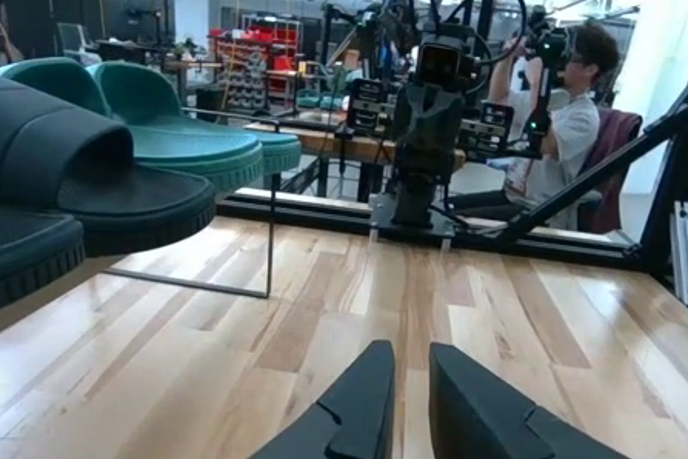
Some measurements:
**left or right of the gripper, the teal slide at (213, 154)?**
left

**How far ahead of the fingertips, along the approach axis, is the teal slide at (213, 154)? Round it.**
21 centimeters

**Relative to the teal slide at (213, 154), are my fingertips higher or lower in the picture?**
lower

